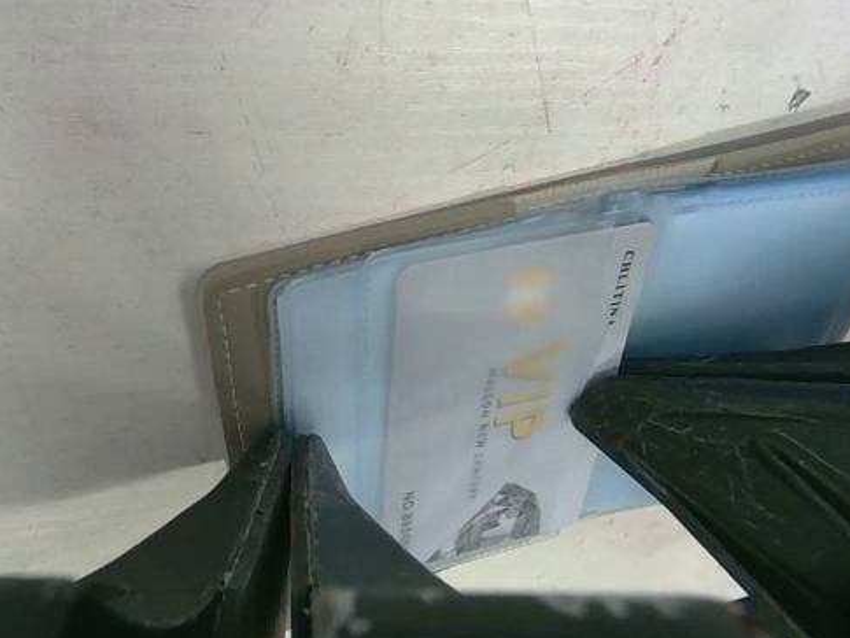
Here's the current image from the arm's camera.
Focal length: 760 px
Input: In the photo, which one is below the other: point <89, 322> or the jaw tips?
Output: the jaw tips
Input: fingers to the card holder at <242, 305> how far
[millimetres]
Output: approximately 34 mm
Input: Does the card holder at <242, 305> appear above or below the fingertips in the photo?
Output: above
